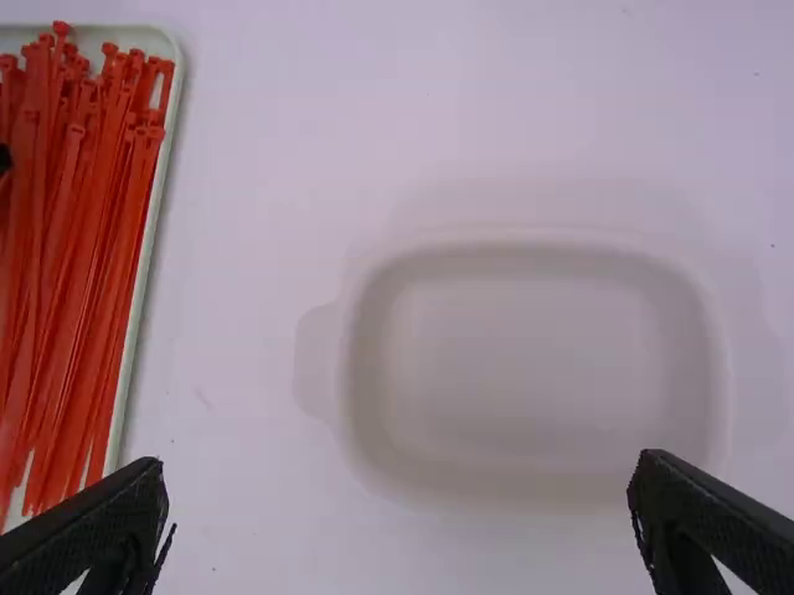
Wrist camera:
Straight-line range from the fingertips to the dish at [535, 373]: 20.2 cm.
